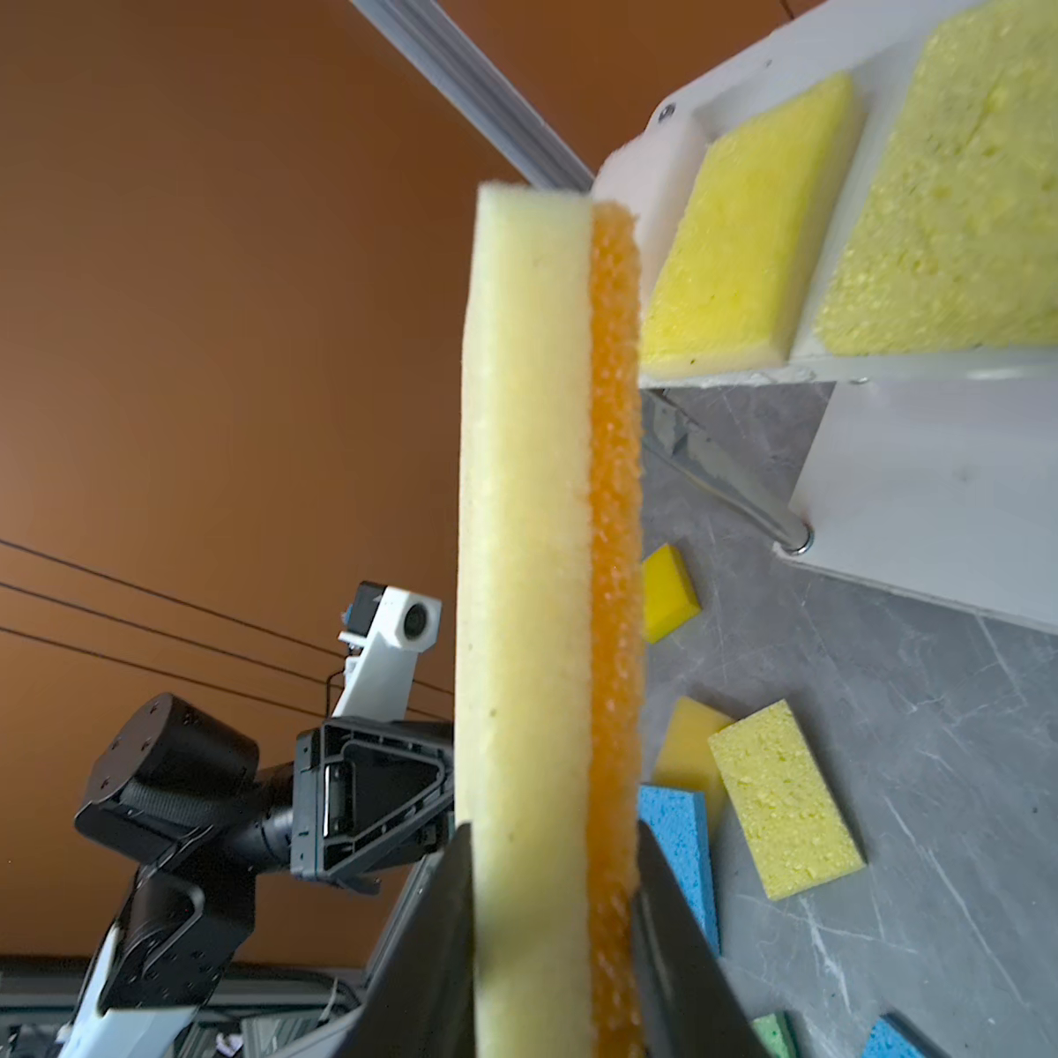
(1) check: width of the small yellow sponge at column 779, row 795 < 3 centimeters? Answer yes or no.
Solution: no
(2) In this image, which is closer: the small yellow block at column 668, row 592 or the small yellow sponge at column 779, row 795?
Solution: the small yellow sponge
